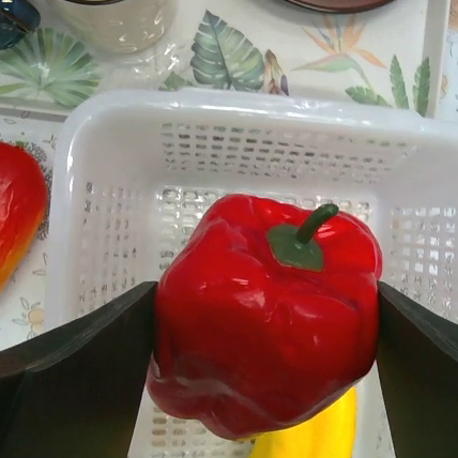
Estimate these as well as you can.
**Question:** Does the left half of the photo contain more or less of the tray @ column 377, row 57 than the right half? Return JSON.
**Answer:** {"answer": "less"}

**Question:** To centre the tray @ column 377, row 57 in the next shot, should the wrist yaw left or right? Return JSON.
**Answer:** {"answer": "right"}

